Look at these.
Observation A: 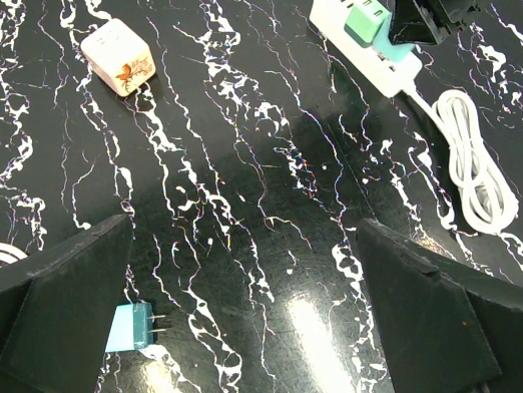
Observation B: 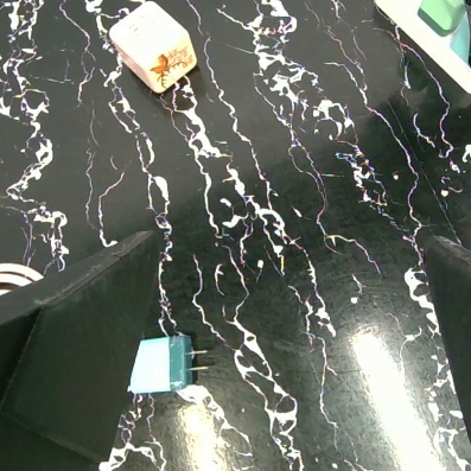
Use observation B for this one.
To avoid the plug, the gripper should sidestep right.
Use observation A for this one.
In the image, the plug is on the left.
